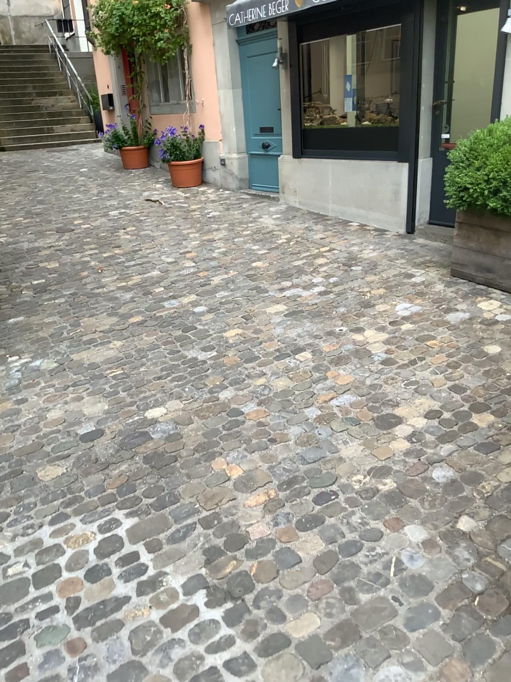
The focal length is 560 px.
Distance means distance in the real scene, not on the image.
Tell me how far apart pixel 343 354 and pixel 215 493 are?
1.34 metres

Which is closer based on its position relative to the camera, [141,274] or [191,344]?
[191,344]

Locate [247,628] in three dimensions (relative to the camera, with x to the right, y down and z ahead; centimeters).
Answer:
(-2, 89, 171)

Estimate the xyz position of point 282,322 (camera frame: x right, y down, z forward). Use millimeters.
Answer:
(184, -74, 3756)

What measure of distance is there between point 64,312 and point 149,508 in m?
2.33

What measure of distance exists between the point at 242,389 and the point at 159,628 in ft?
4.73

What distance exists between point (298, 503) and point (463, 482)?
669mm

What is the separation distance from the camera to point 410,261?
475 cm

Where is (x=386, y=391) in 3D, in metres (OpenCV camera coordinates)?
(0.68, 0.30, 2.91)

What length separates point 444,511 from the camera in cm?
212

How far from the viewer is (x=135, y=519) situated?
2.16 meters

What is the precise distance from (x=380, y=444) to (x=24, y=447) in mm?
1638

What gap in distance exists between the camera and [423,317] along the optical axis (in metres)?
3.71

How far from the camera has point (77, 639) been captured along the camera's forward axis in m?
1.70

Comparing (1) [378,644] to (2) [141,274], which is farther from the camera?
(2) [141,274]

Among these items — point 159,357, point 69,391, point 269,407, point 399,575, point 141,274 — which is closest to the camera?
point 399,575

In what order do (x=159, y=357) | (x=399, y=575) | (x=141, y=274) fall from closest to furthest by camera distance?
(x=399, y=575) < (x=159, y=357) < (x=141, y=274)

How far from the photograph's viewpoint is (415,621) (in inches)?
67.4

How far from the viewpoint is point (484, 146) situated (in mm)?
3797

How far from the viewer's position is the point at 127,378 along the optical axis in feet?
10.4

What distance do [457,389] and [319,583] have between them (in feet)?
4.68

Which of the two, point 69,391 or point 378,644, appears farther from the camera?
point 69,391

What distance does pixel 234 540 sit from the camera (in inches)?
80.4
